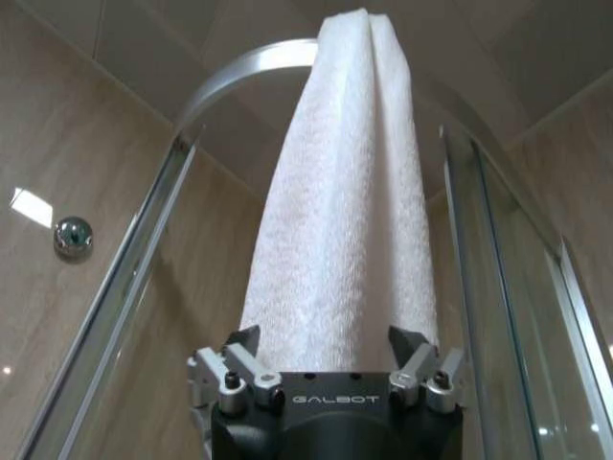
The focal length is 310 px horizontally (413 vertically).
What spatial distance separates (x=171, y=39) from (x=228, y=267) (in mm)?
598

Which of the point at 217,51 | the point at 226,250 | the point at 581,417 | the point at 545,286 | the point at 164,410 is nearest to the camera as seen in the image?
the point at 581,417

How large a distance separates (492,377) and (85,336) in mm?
633

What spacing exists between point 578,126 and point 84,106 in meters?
1.52

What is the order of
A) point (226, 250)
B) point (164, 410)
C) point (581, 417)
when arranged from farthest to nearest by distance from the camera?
point (226, 250)
point (164, 410)
point (581, 417)

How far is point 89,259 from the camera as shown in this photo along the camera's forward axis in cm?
87.5

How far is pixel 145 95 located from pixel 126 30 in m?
0.17

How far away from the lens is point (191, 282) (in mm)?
1044

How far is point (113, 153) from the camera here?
3.326 feet

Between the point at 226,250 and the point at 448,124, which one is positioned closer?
the point at 448,124

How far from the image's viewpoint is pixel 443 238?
3.794ft

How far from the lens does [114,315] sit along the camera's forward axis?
0.53 m

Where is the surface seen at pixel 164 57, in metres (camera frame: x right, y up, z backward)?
(-0.482, 0.436, -1.029)

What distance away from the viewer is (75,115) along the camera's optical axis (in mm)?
982

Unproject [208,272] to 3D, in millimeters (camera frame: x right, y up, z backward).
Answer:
(-356, -106, -1093)

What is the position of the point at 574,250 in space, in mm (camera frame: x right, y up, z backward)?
(691, -37, -805)

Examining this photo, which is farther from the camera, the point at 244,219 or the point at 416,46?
the point at 244,219

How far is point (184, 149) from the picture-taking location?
731 mm

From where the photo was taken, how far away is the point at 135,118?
3.625ft

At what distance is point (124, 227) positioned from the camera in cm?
95.9

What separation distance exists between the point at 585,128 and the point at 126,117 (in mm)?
1448

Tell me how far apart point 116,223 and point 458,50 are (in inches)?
43.19

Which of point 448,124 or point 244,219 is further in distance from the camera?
point 244,219
